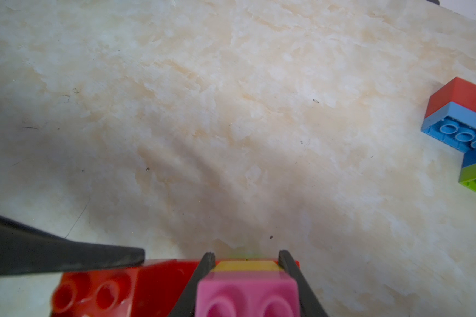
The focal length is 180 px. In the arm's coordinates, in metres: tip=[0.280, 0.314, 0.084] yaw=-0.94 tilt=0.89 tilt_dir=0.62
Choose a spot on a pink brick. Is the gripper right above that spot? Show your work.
Pink brick: pixel (248, 302)
Where the gripper would land: (248, 263)
Offset right in the image ≈ 0.000 m
Offset up in the image ≈ -0.007 m
Image right, in the arm's axes = (cos(yaw), sin(yaw)) = (cos(-0.94), sin(-0.94)) = (0.590, -0.808)
Image up, in the arm's axes = (-sin(yaw), cos(yaw)) = (0.808, 0.590)
Move = offset right × image right + offset up × image up = 0.000 × (0.590, -0.808) + (-0.007) × (0.808, 0.590) = (-0.006, -0.004) m
New position = tip + move = (0.280, 0.314) + (-0.006, -0.004) = (0.274, 0.310) m
Length of the move = √((-0.006)² + (-0.004)²) = 0.007 m
Lined up (within 0.02 m)? 0.007 < 0.02, so yes
